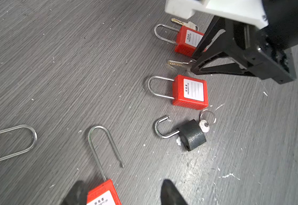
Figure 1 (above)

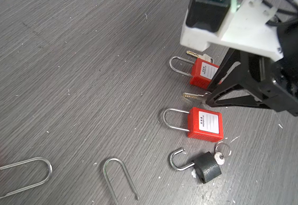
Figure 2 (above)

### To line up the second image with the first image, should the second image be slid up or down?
up

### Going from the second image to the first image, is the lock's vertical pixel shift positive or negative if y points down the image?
negative

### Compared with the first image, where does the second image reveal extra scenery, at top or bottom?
top

